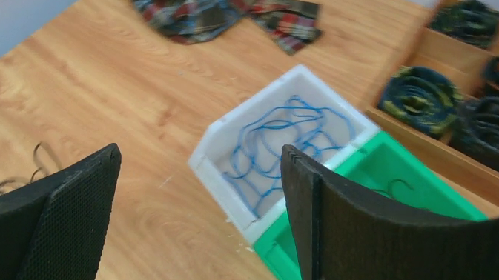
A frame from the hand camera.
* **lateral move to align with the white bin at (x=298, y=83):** right by 4.3 inches
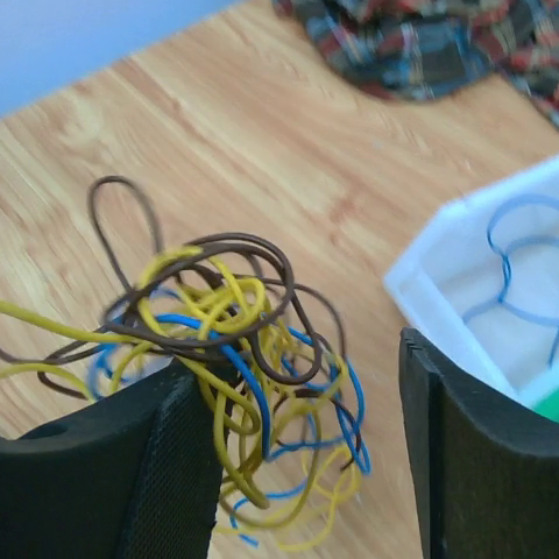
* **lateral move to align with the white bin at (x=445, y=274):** right by 3.1 inches
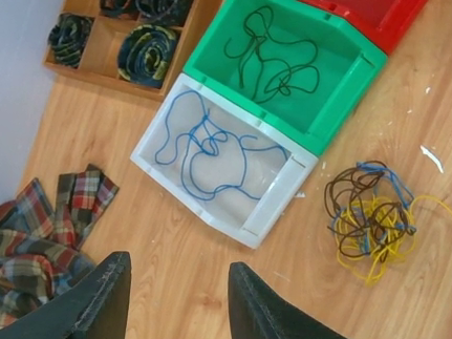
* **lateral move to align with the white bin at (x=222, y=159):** right by 1.9 inches
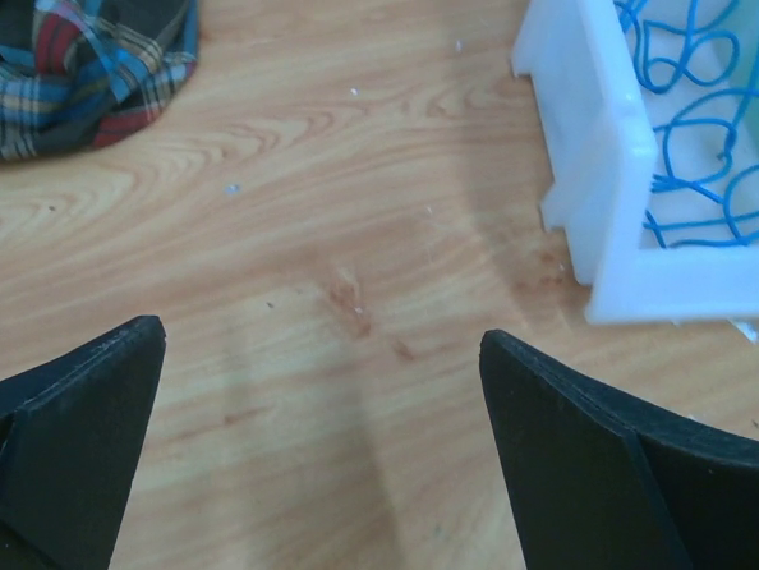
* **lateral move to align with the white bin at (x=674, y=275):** right by 4.9 inches
